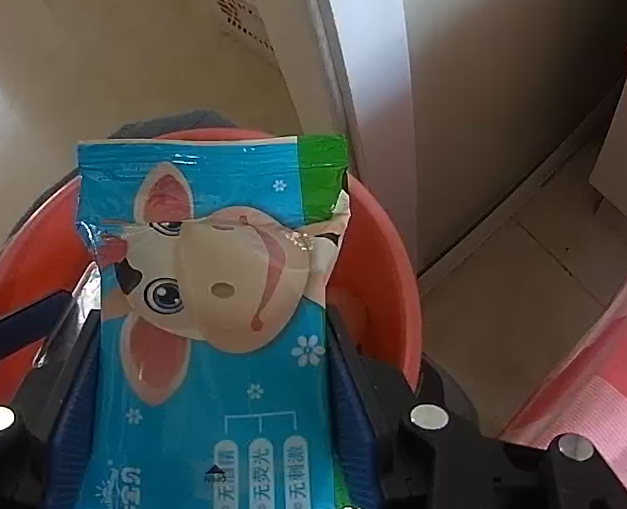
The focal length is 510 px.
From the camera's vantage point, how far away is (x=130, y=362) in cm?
10.5

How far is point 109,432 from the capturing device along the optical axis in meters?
0.097

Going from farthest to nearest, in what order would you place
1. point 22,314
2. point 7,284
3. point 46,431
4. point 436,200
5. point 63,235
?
point 436,200, point 63,235, point 7,284, point 22,314, point 46,431

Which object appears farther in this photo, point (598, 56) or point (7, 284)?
point (598, 56)

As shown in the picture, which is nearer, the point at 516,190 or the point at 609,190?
the point at 609,190

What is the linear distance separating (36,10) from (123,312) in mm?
1715

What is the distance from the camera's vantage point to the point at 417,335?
0.190 metres

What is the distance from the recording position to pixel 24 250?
0.234 m

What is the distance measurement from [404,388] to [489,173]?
561 mm

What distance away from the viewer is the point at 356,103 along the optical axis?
298 millimetres

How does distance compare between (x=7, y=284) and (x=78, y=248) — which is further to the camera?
(x=78, y=248)

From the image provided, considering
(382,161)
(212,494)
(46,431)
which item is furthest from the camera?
(382,161)

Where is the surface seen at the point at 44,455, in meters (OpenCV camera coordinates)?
(-0.041, 0.034, 0.069)

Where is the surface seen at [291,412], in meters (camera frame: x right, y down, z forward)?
(-0.004, 0.034, 0.105)

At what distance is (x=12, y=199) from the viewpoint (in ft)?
3.225

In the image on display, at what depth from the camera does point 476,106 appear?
473 mm

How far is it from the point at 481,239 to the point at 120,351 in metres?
0.663

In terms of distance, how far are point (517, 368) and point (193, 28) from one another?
3.261 ft

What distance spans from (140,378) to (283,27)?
383 mm

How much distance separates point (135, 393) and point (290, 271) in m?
0.045

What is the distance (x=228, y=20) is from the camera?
98.3cm

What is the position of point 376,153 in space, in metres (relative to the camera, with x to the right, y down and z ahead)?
(0.045, -0.070, 0.352)

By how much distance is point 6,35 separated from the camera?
1.329m
